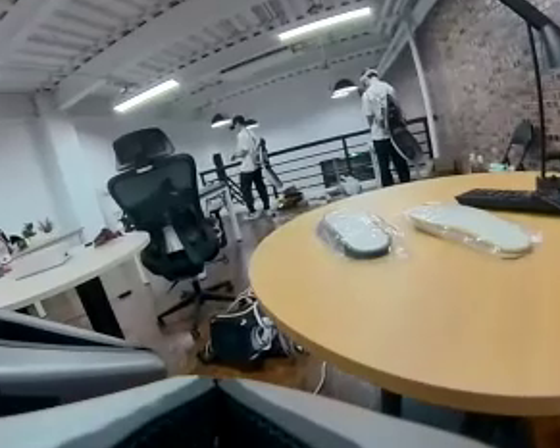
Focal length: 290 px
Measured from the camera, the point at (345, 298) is 0.42 m away.
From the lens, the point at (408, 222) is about 0.68 m away.
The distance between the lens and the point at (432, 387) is 0.24 m.
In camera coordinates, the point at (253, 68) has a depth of 4.99 m.
